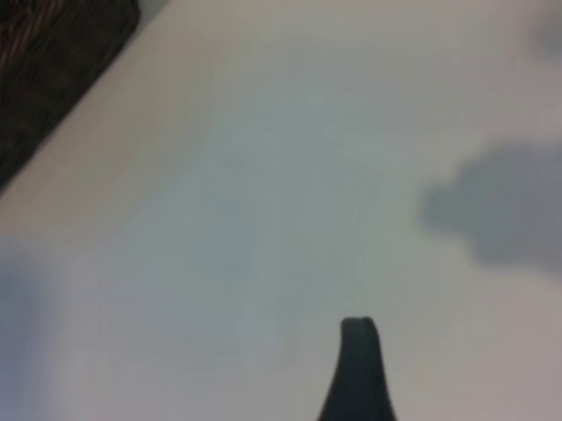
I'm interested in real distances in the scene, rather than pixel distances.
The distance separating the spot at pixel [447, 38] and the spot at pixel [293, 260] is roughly 200 millimetres.
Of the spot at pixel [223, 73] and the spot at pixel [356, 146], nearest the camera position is the spot at pixel [356, 146].
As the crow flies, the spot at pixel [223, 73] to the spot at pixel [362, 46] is 119 millimetres.
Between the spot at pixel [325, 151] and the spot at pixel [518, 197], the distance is 133 millimetres.
